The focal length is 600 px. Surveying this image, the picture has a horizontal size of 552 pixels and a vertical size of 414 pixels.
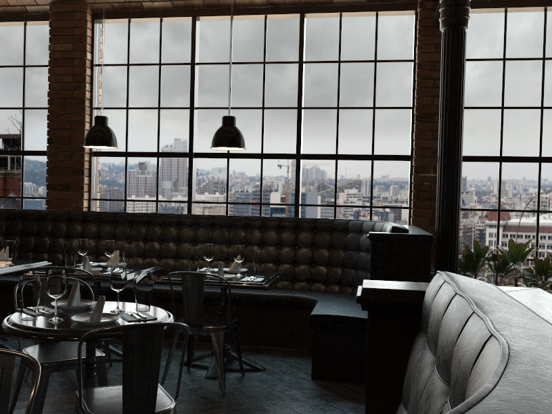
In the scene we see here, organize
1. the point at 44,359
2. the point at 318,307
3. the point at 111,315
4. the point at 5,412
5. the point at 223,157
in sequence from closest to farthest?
the point at 5,412 < the point at 111,315 < the point at 44,359 < the point at 318,307 < the point at 223,157

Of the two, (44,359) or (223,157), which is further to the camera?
(223,157)

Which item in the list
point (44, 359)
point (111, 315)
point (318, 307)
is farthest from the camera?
point (318, 307)

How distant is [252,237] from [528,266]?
2903 millimetres

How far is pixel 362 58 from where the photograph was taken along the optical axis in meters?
6.57

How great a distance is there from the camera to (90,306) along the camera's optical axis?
3.30 metres

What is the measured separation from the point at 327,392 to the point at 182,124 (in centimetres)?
375

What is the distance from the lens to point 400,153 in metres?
6.51

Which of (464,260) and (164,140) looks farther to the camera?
(164,140)

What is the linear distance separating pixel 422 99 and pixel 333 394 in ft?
11.0

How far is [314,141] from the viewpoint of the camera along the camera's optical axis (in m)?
6.66

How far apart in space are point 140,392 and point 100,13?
18.4 feet

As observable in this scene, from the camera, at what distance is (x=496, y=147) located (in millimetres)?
6356

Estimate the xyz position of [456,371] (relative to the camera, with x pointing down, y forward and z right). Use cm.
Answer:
(23, 83, 25)

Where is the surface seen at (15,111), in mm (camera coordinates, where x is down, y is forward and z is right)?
(-1150, 7227, -3156)

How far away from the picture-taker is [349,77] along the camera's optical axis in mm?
6595

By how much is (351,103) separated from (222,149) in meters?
2.15

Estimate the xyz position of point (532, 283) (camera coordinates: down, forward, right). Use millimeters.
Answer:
(754, 5966, 2539)

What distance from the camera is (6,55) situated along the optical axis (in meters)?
7.24

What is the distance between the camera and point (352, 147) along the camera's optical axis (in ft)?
21.6

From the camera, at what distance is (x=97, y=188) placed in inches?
278

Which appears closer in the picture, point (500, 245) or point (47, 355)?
point (47, 355)

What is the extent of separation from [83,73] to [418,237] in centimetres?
446
